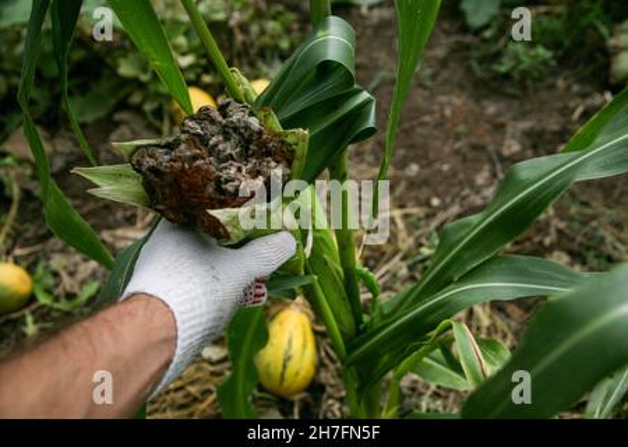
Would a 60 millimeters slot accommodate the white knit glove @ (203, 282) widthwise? no
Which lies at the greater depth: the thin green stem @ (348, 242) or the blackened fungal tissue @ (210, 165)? the thin green stem
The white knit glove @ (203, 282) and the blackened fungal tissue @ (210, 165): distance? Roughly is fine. 135 millimeters
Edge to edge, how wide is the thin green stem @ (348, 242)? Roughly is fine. 19 millimeters
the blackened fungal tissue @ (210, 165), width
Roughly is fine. 115 millimeters
